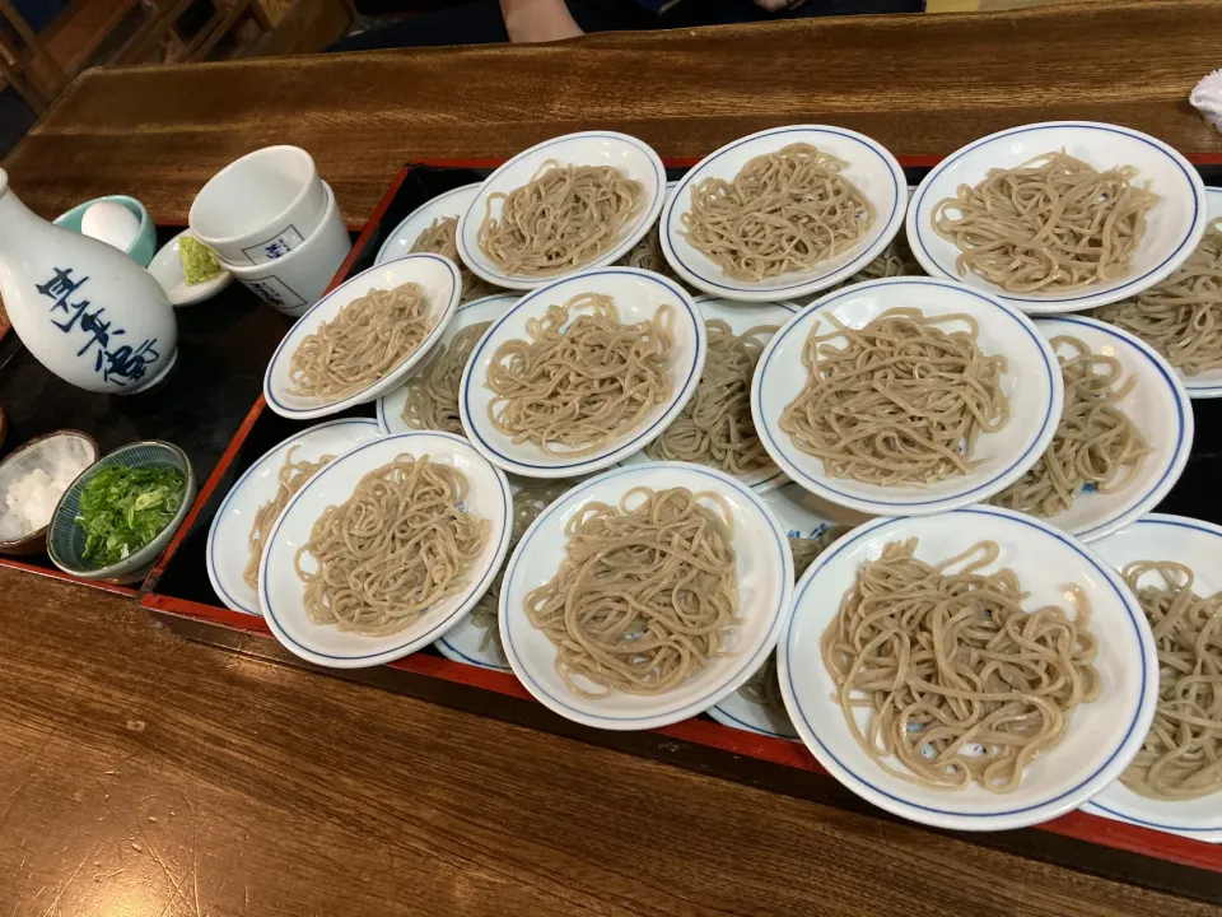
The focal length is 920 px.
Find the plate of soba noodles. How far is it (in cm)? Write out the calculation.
Location: (969, 669)
Endpoints: (783, 636), (1155, 699)
Size in the image = √((1155 - 783)² + (699 - 636)²) = 377 px
True size ≈ 13.5 cm
Distance from the camera = focal length · true size / size in the image = 920 · 13.5 / 377 = 32.9 cm
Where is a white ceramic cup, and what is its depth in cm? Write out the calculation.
Location: (260, 206)
Endpoints: (197, 238), (317, 175)
Size in the image = √((317 - 197)² + (238 - 175)²) = 136 px
True size ≈ 8.2 cm
Distance from the camera = focal length · true size / size in the image = 920 · 8.2 / 136 = 55.5 cm
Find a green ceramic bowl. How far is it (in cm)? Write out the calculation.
Location: (75, 535)
Endpoints: (64, 571), (180, 448)
Size in the image = √((180 - 64)² + (571 - 448)²) = 169 px
True size ≈ 8.9 cm
Distance from the camera = focal length · true size / size in the image = 920 · 8.9 / 169 = 48.4 cm
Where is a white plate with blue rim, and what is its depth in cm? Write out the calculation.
Location: (1043, 587)
Endpoints: (780, 646), (1157, 692)
Size in the image = √((1157 - 780)² + (692 - 646)²) = 380 px
True size ≈ 13.0 cm
Distance from the camera = focal length · true size / size in the image = 920 · 13.0 / 380 = 31.5 cm
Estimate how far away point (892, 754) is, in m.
0.319
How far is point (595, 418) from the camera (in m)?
0.431
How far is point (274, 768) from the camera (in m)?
0.407
